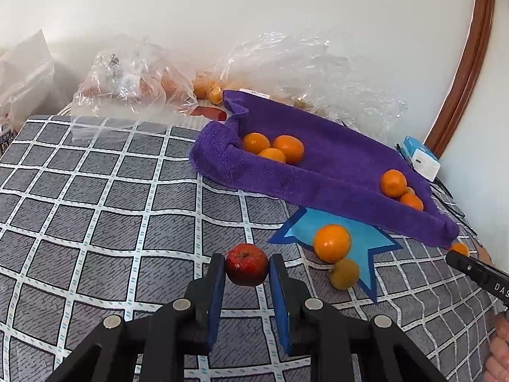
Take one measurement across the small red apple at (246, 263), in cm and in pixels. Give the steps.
Physical size ≈ 2.2 cm
Endpoints: (245, 285), (248, 243)
Apparent size = √((248 − 245)² + (285 − 243)²) = 42 px
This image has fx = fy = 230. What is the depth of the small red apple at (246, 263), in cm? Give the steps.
Distance = focal length × physical size / apparent size = 230 × 2.2 / 42 = 12.0 cm
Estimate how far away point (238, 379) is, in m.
0.099
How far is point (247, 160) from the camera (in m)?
0.205
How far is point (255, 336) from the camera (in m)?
0.123
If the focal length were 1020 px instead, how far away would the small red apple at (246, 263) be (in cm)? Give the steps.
Distance = focal length × physical size / apparent size = 1020 × 2.2 / 42 = 53.4 cm
